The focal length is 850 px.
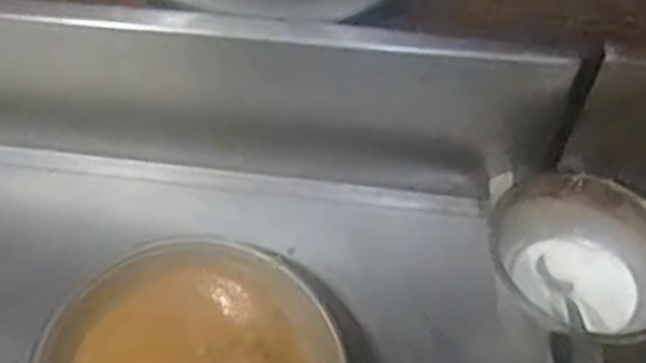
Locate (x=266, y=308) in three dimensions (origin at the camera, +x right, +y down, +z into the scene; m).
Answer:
(-0.054, 0.119, 0.806)

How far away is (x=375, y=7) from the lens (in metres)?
0.839

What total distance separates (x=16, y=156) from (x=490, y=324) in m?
0.588

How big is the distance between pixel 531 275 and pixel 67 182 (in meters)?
0.521

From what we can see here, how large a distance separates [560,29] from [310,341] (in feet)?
1.345

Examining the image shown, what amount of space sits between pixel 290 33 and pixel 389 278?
10.71 inches

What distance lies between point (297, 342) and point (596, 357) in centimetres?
27.6

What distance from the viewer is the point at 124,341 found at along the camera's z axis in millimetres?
783

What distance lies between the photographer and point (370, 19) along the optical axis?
847mm

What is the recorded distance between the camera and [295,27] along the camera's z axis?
33.00 inches

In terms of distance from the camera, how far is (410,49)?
0.871 m

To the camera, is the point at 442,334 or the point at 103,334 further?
the point at 442,334

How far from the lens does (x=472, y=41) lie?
0.911 metres

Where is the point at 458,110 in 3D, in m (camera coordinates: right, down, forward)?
(0.146, -0.079, 0.959)

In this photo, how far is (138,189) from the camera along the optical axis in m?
0.980

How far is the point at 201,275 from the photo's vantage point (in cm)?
82.0

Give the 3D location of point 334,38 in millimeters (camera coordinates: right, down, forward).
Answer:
(11, -144, 852)

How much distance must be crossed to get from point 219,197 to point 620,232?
415 mm

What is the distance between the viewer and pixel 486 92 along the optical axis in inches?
36.20

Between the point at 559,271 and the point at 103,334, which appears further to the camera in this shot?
the point at 559,271
